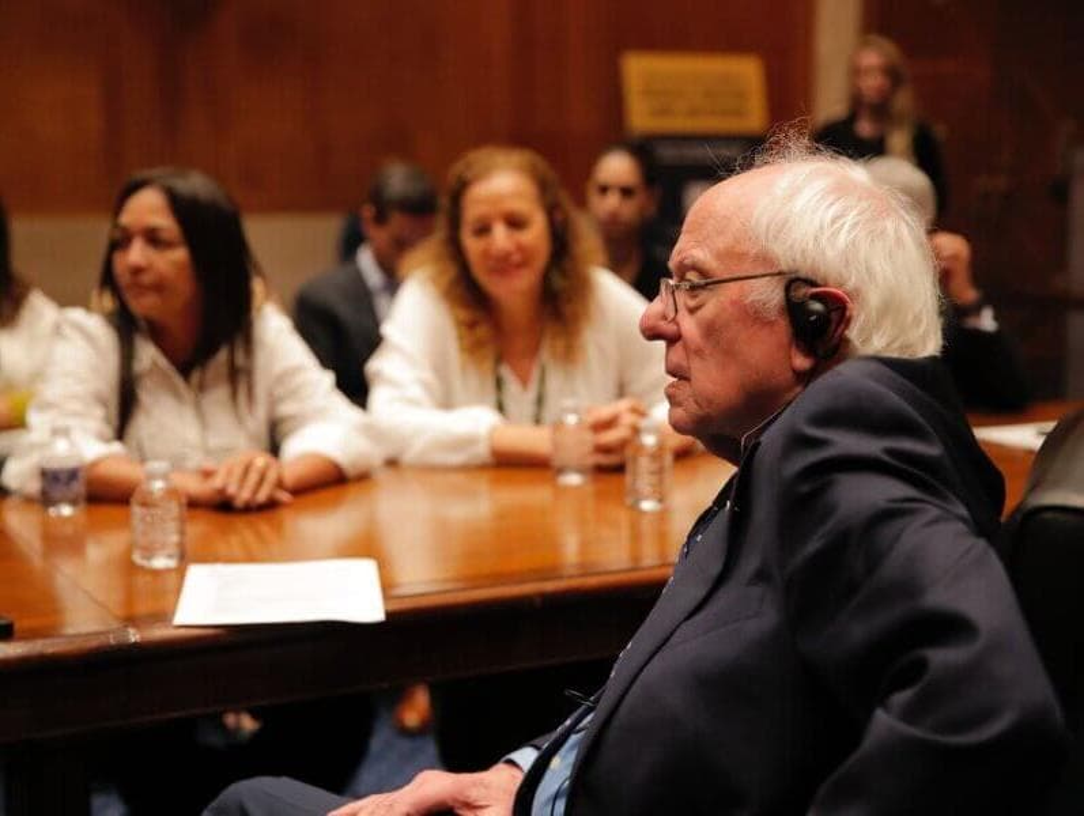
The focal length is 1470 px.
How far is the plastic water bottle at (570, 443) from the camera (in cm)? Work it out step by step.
Edge pixels: (565, 401), (574, 486)
Actual size ≈ 15.5 cm
Size in pixels = √((574 − 565)² + (486 − 401)²) = 85 px
Distance from the camera = focal length × actual size / size in pixels = 1470 × 15.5 / 85 = 268.1 cm
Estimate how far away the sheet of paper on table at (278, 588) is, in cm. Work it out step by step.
Edge pixels: (179, 593), (383, 590)
Actual size ≈ 26.6 cm
Size in pixels = √((383 − 179)² + (593 − 590)²) = 204 px
Distance from the camera = focal length × actual size / size in pixels = 1470 × 26.6 / 204 = 191.7 cm
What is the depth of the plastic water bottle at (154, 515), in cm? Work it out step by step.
Edge pixels: (157, 461), (157, 570)
Actual size ≈ 15.7 cm
Size in pixels = 570 − 461 = 109 px
Distance from the camera = focal length × actual size / size in pixels = 1470 × 15.7 / 109 = 211.7 cm
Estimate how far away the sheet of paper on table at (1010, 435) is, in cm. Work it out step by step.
Edge pixels: (974, 428), (1055, 425)
Actual size ≈ 16.6 cm
Size in pixels = √((1055 − 974)² + (428 − 425)²) = 81 px
Distance from the camera = focal length × actual size / size in pixels = 1470 × 16.6 / 81 = 301.3 cm
